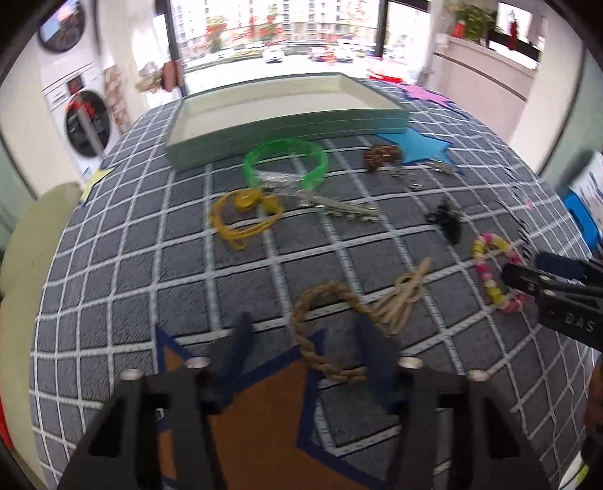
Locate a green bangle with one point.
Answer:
(286, 161)

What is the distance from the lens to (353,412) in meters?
0.10

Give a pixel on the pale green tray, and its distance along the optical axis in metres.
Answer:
(286, 126), 0.220 metres

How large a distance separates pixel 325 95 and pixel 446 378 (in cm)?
43.4

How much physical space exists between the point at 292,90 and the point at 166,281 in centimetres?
37.5

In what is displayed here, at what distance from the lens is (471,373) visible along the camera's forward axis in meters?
0.06

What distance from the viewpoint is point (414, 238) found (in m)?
0.17

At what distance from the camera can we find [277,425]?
0.10 m

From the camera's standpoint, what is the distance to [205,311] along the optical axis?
13.6 centimetres

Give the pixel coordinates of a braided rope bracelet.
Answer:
(328, 327)

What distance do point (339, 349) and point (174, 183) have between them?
8.74 inches

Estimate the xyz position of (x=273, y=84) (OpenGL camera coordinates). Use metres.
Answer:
(-0.051, 0.286, -0.342)

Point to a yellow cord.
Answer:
[241, 217]

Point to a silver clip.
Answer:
[339, 205]

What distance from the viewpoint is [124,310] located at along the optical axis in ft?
0.44

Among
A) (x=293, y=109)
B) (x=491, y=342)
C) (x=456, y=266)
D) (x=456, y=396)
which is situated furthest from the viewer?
(x=293, y=109)

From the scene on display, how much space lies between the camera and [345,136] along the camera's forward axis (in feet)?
0.83

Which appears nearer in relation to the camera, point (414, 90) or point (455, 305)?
point (455, 305)

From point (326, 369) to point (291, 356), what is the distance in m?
0.02

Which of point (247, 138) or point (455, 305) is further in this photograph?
point (247, 138)

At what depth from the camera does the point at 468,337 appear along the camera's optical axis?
120mm

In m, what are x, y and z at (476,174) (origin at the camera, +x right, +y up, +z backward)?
(0.229, 0.097, -0.234)
